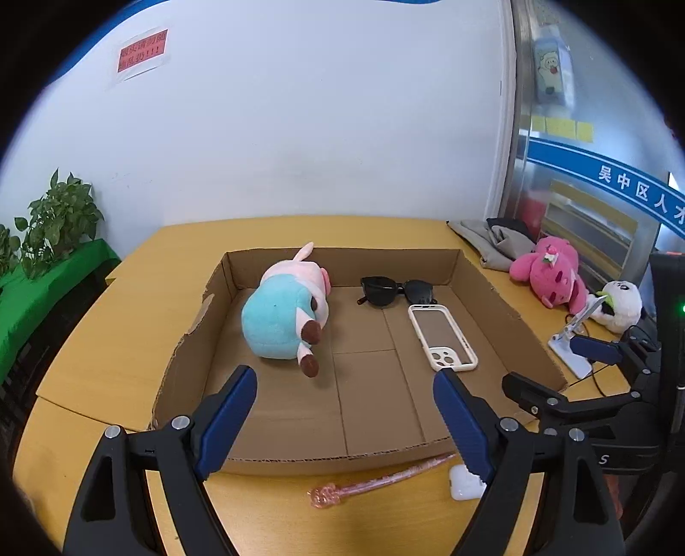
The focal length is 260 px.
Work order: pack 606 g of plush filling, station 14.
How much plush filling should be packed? The work order says to pack 606 g of plush filling.
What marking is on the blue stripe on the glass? White Chinese characters
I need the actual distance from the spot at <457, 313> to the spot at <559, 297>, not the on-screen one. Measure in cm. 29.4 cm
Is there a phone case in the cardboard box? Yes, a phone case is lying in the box.
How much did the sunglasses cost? The photo doesn't show what the sunglasses cost, so I can't tell.
